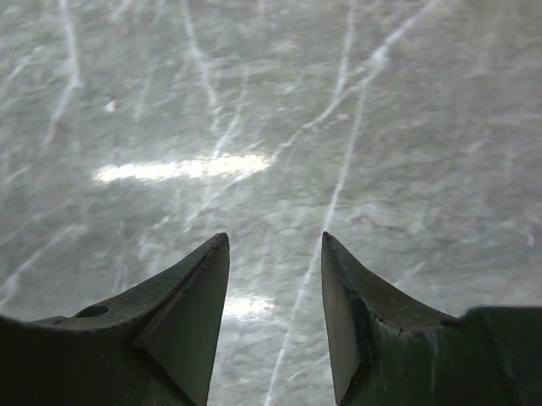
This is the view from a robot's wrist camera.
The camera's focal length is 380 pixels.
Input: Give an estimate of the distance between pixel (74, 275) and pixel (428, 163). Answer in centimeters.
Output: 32.3 cm
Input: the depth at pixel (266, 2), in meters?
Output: 0.313 m
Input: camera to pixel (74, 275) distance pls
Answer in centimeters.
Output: 35.0 cm
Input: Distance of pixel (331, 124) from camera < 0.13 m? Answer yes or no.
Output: no
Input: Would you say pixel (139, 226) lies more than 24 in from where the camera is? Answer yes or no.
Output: no
